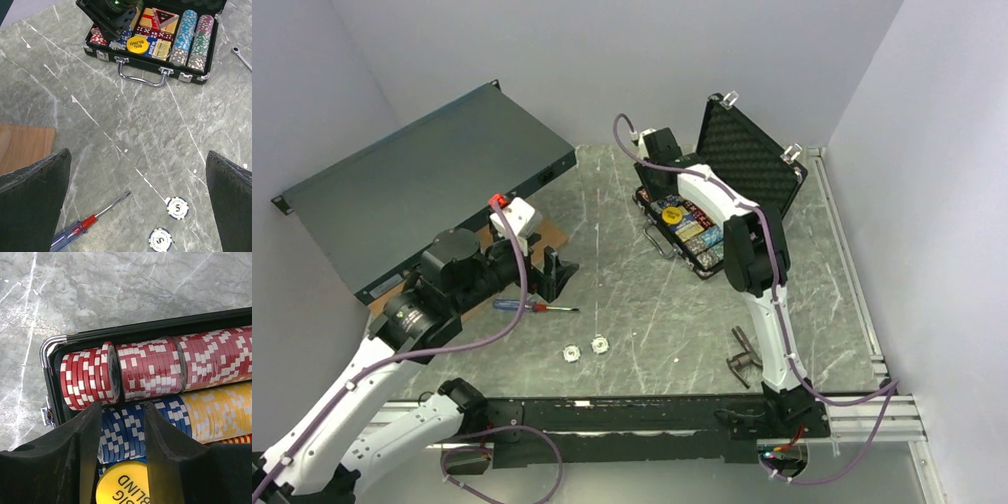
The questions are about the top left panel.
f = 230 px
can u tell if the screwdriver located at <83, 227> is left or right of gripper Left
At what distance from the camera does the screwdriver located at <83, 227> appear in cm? ~37.5cm
